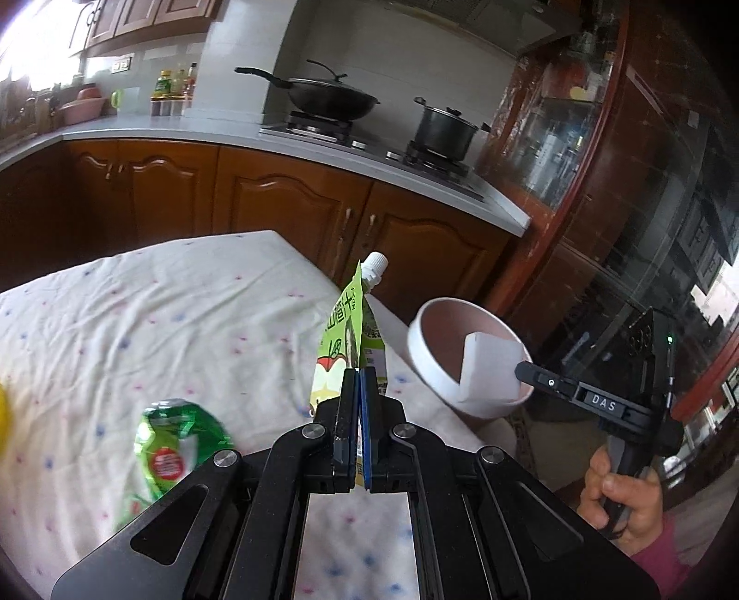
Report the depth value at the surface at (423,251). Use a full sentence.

The camera sees the surface at (423,251) at a depth of 83.5 cm.

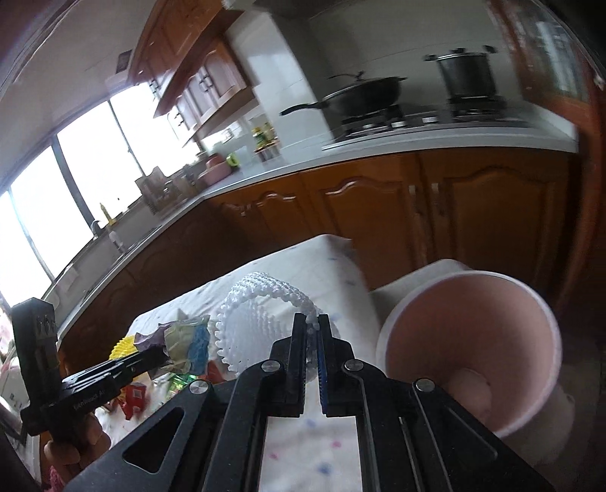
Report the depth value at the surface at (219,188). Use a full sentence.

The camera sees the surface at (219,188) at a depth of 130.2 cm.

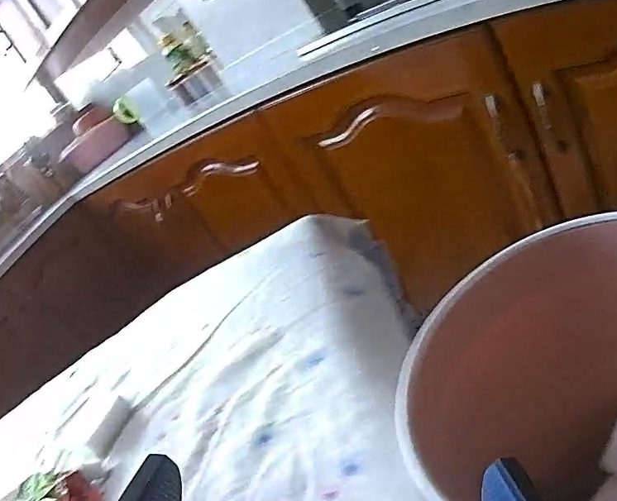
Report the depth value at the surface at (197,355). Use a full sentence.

The camera sees the surface at (197,355) at a depth of 42.1 cm.

